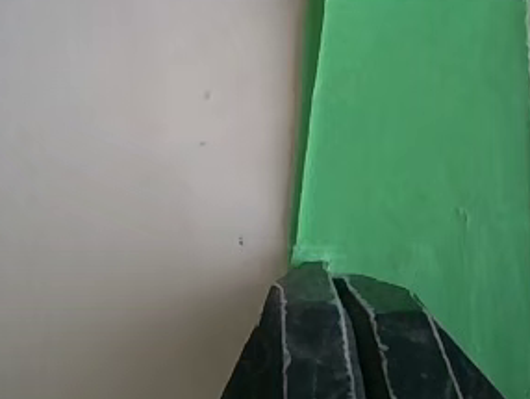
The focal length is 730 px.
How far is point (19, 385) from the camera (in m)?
0.10
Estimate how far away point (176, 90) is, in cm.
12.1
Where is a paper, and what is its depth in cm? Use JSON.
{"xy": [417, 182], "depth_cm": 10.8}
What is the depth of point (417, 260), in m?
0.10
